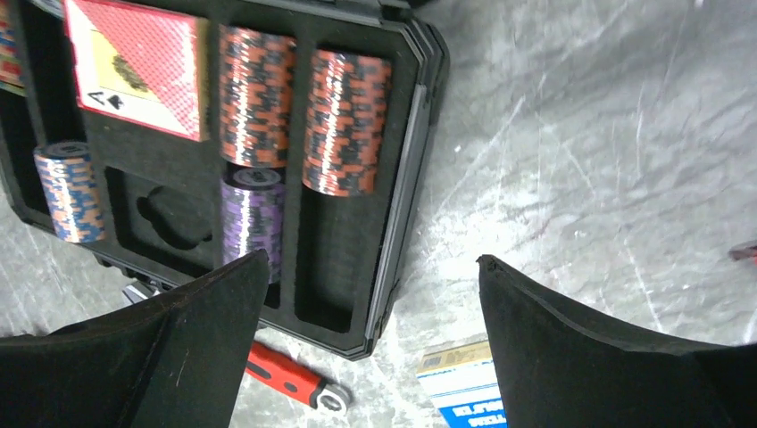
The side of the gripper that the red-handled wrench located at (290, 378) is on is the left.
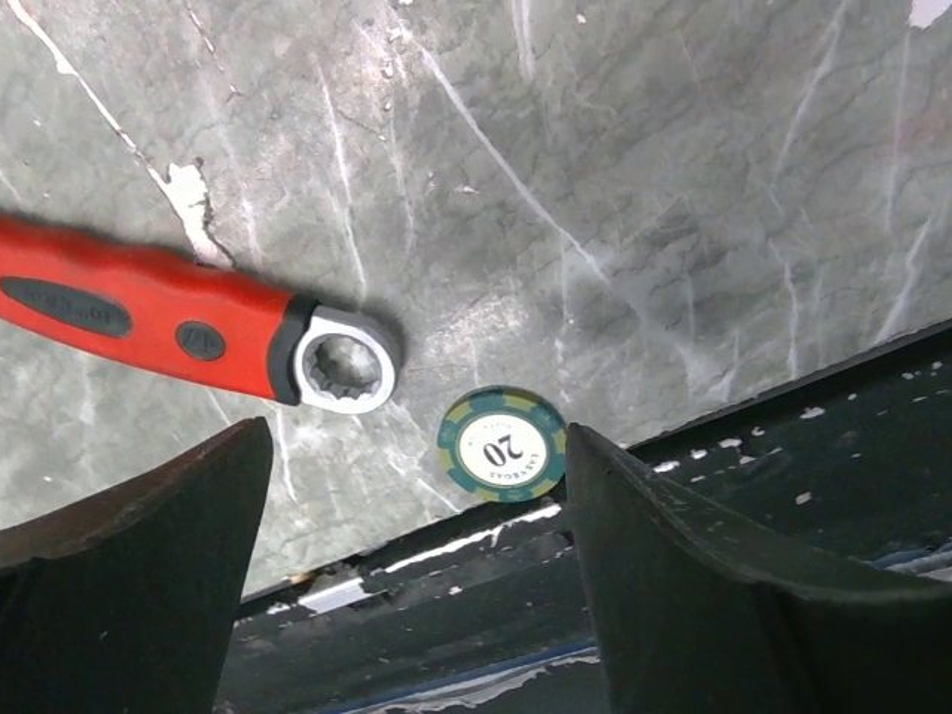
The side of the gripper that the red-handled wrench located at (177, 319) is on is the left.
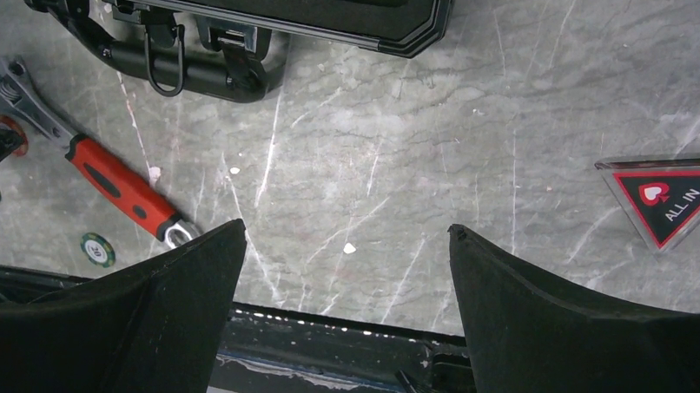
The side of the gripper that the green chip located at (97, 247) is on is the left.
